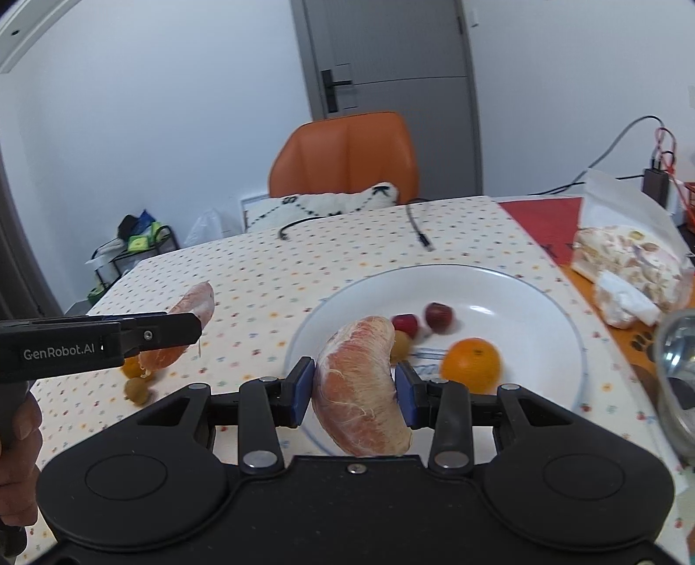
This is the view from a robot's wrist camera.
Operator: What's the z-distance of point (x=125, y=256) from the camera (centimeters)?
Robot: about 168 cm
Operator: Where along the depth axis is point (x=442, y=23), counting from the camera (centimeters)?
Robot: about 127 cm
Operator: Can you estimate how far point (x=125, y=256) is from point (x=142, y=230) (centimeters)?
Robot: about 19 cm
Operator: Would point (x=206, y=68) be more than 270 cm from the camera in this shot? (yes/no)
Robot: no
Operator: Measure point (x=339, y=26) to point (x=206, y=68), straight line. I need it in centimeters.
Robot: about 74 cm
Operator: Which sits further from the lens, point (x=142, y=230) or point (x=339, y=26)?
Robot: point (x=142, y=230)
Operator: Is point (x=157, y=303) more than 20 cm from where the picture was taken? (yes/no)
Robot: yes
